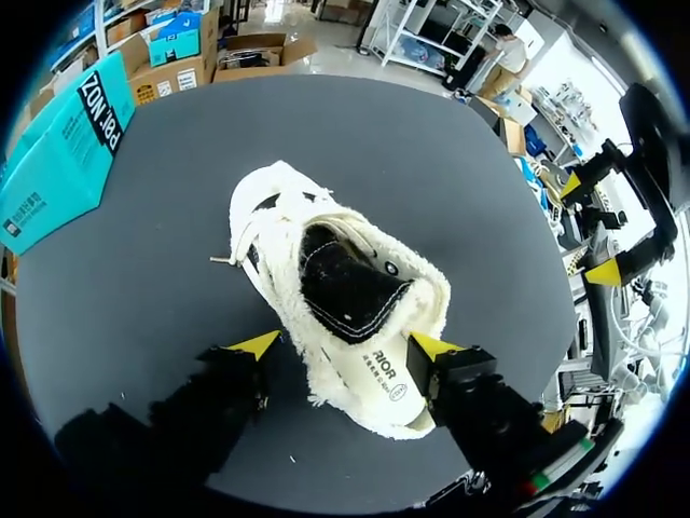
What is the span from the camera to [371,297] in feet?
0.311

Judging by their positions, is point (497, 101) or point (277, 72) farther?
point (497, 101)

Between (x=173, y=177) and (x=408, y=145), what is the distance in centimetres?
32.4

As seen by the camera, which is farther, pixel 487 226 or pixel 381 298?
pixel 487 226

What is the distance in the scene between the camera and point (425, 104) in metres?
0.397

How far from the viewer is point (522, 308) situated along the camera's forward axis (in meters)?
0.264

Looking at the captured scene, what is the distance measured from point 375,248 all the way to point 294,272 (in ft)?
0.153

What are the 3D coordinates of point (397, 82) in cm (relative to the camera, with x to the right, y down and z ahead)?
(56.0, -191.2, 197.6)

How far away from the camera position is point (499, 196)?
13.43 inches

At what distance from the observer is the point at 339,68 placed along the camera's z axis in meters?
1.799

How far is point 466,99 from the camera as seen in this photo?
1.308 metres

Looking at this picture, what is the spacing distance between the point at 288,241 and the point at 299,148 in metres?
0.179

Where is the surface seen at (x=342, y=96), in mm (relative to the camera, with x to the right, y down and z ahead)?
(-8, -268, 322)

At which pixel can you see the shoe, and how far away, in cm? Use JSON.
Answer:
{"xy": [345, 313], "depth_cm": 9.6}

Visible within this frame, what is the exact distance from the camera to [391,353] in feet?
0.500

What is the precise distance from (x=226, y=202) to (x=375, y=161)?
0.187 m

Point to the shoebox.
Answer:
(59, 150)

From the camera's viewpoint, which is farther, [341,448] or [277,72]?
[277,72]

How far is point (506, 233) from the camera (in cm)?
30.8
